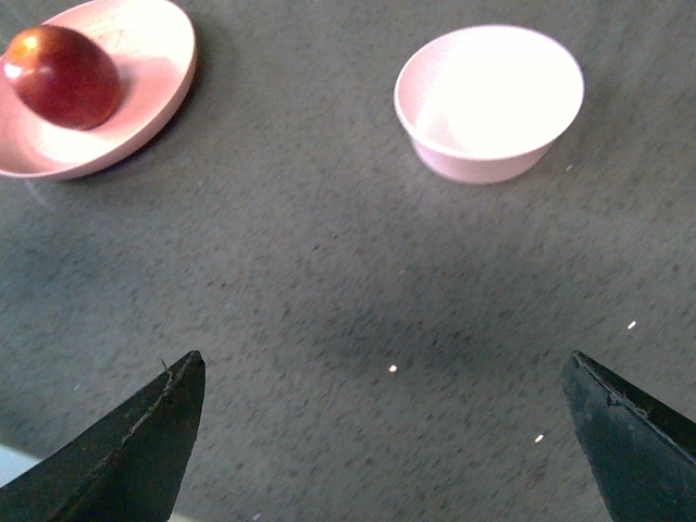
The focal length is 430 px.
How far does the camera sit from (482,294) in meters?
0.268

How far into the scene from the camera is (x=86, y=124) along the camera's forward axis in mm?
375

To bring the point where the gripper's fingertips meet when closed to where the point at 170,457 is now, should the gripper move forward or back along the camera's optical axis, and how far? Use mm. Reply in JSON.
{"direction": "back", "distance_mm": 17}

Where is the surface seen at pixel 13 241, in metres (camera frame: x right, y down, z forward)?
(-0.270, -0.020, 0.346)

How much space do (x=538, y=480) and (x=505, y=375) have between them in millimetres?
54

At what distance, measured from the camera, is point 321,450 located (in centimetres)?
24.2

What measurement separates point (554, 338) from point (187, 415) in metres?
0.221

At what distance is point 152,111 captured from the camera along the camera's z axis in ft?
1.263

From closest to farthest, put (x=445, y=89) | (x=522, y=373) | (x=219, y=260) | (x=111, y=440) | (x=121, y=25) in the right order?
(x=111, y=440), (x=522, y=373), (x=219, y=260), (x=445, y=89), (x=121, y=25)

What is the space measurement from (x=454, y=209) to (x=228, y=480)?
0.721 feet

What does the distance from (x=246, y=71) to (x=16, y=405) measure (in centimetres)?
31.9

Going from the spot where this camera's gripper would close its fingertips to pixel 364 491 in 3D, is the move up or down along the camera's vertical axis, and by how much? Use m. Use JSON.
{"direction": "down", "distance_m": 0.098}

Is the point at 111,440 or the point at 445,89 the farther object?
the point at 445,89

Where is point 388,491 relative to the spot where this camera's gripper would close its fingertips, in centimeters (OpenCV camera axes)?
(1.4, 9.7, 12.8)

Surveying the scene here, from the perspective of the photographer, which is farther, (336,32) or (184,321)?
(336,32)

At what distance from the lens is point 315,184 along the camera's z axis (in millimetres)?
325

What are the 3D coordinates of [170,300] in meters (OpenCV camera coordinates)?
(-0.123, 0.024, 0.299)

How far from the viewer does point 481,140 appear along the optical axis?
0.320 metres

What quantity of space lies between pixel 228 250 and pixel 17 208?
0.667 ft

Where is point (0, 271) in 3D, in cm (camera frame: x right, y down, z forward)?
(-27.1, 0.4, 33.4)

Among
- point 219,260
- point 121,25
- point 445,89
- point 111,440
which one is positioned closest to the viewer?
point 111,440

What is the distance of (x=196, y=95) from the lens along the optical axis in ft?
1.284

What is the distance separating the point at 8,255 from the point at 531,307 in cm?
39.0

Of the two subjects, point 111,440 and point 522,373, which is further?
point 522,373

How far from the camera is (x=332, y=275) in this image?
0.289 metres

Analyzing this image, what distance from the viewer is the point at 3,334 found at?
0.308m

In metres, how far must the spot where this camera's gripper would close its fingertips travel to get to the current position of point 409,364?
0.162
